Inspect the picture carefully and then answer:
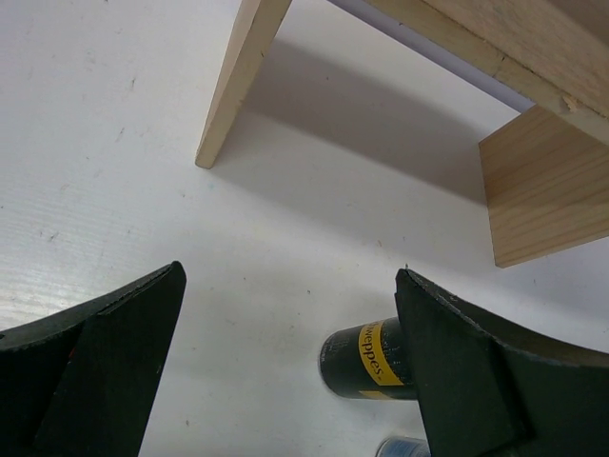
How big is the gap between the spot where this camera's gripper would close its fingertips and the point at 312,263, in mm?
204

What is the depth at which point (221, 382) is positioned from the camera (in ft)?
0.92

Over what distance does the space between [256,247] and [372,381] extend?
0.15m

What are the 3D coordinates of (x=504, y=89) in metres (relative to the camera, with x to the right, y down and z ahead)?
(0.338, -0.236, 0.619)

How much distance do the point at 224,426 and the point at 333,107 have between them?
0.35 m

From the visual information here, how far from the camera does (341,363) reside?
0.29m

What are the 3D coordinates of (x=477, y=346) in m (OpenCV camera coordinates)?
(0.038, 0.025, 0.080)

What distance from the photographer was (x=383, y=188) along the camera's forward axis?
42.9 centimetres

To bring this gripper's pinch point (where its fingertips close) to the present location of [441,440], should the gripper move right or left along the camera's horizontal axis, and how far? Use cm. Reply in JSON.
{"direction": "right", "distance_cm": 4.3}

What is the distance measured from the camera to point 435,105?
0.54 m

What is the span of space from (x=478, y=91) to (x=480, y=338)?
63.5cm

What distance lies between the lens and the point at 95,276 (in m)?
0.27

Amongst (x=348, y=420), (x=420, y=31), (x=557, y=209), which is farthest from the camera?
(x=557, y=209)

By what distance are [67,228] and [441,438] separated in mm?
276

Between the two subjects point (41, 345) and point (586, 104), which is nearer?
point (41, 345)

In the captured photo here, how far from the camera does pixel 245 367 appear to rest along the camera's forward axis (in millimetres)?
291

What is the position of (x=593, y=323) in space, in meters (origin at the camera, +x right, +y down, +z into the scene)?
(0.413, 0.131, 0.524)

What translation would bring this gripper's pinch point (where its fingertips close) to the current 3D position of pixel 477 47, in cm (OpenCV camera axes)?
(10.2, -11.9, 5.4)

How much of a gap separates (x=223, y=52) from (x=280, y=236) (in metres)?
0.21

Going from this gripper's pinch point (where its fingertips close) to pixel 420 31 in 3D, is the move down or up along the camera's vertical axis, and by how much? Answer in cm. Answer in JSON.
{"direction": "up", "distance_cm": 12.5}

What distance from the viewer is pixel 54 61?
0.31 meters

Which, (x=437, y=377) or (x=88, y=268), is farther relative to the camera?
(x=88, y=268)

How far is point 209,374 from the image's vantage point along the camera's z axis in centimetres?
27.8

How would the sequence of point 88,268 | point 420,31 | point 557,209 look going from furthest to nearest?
point 557,209 > point 88,268 > point 420,31

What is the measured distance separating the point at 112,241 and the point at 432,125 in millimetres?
430

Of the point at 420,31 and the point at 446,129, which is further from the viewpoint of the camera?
the point at 446,129

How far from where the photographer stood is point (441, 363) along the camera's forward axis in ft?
0.33
